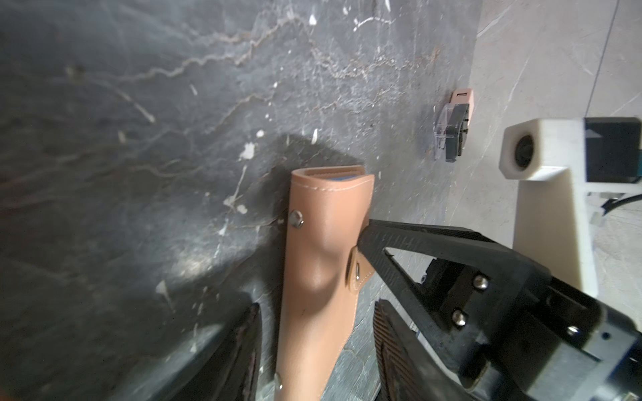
[request] Say the depth of the holder located at column 323, row 264. Answer in a sentence.
[reply] The z-distance from the camera to the holder located at column 323, row 264 is 90 mm.
[request] From the camera's point of view, how much farther is the surface at column 563, row 28 than the surface at column 545, row 378? Answer in a sentence.
[reply] How much farther the surface at column 563, row 28 is than the surface at column 545, row 378 from the camera: 295 mm.
[request] Who's farther from the camera here, the surface at column 198, row 355 or the surface at column 364, row 248? Answer in a sentence.
[reply] Ranking the surface at column 198, row 355 and the surface at column 364, row 248 by depth, the farther comes out as the surface at column 364, row 248.
[request] Can you tell how far the surface at column 312, row 21 is from the camera? Answer in a sentence.
[reply] The distance from the camera to the surface at column 312, row 21 comes out to 94 mm.
